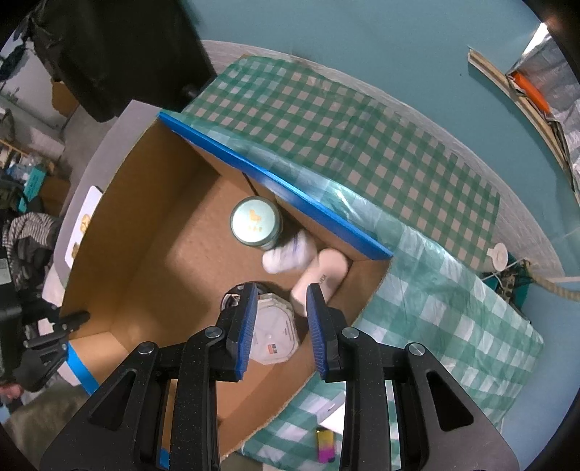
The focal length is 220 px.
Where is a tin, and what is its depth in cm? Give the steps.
Pixel: (255, 223)
Endpoints: (231, 214), (282, 229)
Span in the image = √((282 − 231)² + (229 − 214)²) = 53 px
Actual span ≈ 4.5 cm
Distance from the camera = focal length × actual span / span in the image = 220 × 4.5 / 53 = 18.7 cm
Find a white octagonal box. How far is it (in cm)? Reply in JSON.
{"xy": [274, 333], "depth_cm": 18.3}
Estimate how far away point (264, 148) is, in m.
0.257
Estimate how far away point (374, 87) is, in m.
0.562
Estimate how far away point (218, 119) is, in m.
0.665
